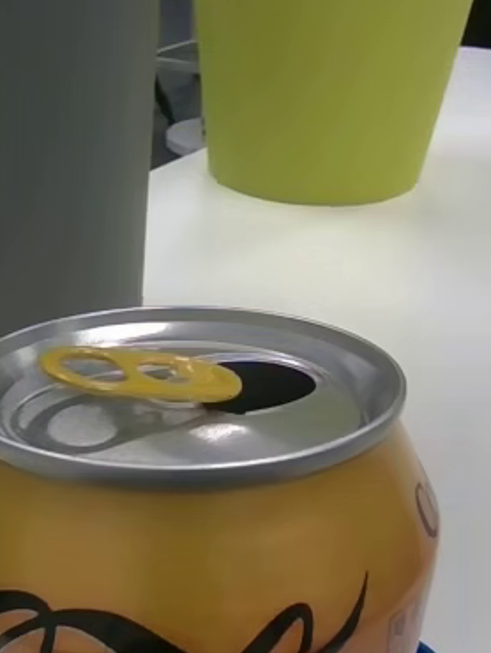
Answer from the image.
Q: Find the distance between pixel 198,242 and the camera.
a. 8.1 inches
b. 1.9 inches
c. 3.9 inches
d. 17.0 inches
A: d. 17.0 inches
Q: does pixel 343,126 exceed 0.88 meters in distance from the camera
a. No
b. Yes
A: a. No
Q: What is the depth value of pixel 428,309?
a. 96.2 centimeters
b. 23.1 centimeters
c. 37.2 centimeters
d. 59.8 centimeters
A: c. 37.2 centimeters
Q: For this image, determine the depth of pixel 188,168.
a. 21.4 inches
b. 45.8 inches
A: a. 21.4 inches
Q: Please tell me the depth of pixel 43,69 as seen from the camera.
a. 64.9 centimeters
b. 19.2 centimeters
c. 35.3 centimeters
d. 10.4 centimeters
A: b. 19.2 centimeters
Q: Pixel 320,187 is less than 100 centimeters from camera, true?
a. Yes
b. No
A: a. Yes
